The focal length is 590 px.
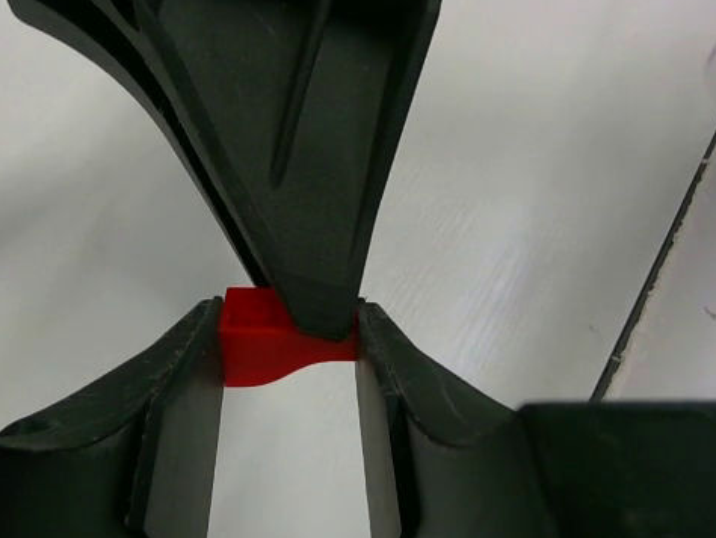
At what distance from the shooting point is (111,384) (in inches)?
3.58

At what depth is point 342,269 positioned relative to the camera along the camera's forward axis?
131 millimetres

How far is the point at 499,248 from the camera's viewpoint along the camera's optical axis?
0.38 meters

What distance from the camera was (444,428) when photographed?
2.85 inches

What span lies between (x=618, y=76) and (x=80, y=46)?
390 millimetres

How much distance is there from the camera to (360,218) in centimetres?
13.3

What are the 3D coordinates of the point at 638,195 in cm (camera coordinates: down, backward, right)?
(-5.0, -41.2, 19.0)

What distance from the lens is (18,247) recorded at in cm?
30.4

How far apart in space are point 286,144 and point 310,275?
29mm

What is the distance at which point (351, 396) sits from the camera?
33.5 centimetres

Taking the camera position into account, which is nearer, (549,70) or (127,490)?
(127,490)

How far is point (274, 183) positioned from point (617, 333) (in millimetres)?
321

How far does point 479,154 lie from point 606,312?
0.13 metres

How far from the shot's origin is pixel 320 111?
13.0 cm

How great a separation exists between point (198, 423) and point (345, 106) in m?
0.07

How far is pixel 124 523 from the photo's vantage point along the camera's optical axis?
0.227ft

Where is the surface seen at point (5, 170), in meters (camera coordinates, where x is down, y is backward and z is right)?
(-0.054, -0.310, -0.194)

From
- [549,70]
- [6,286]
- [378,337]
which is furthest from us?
[549,70]

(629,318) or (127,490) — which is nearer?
(127,490)

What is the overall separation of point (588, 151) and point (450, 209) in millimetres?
113

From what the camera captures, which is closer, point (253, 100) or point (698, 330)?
point (253, 100)

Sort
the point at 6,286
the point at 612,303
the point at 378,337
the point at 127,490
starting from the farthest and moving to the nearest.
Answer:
the point at 612,303, the point at 6,286, the point at 378,337, the point at 127,490

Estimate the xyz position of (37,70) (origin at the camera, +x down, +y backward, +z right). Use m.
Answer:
(-0.115, -0.325, -0.186)
